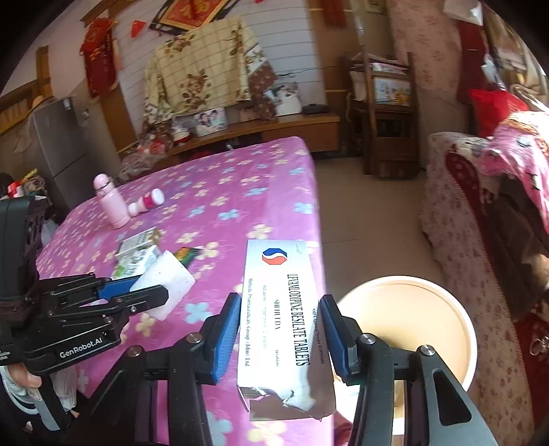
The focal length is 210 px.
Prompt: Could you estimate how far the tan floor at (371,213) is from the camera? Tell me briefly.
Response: The depth of the tan floor at (371,213) is 102.0 cm.

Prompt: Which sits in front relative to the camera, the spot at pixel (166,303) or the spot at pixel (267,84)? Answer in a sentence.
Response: Comparing the spot at pixel (166,303) and the spot at pixel (267,84), the smaller distance from the camera belongs to the spot at pixel (166,303).

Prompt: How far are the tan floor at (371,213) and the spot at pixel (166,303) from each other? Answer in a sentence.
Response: The distance from the tan floor at (371,213) to the spot at pixel (166,303) is 105.4 cm.

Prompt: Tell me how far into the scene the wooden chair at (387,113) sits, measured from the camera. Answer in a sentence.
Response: The estimated depth of the wooden chair at (387,113) from the camera is 102.4 cm.

